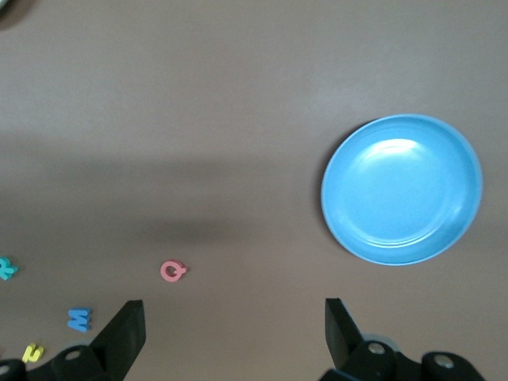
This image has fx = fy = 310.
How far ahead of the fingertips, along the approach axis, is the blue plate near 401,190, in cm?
The along-axis distance from the fingertips to the blue plate near 401,190 works out to 25.1 cm.
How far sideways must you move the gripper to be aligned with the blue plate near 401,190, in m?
The side-to-side move that centers the gripper on the blue plate near 401,190 is 0.209 m to the right.
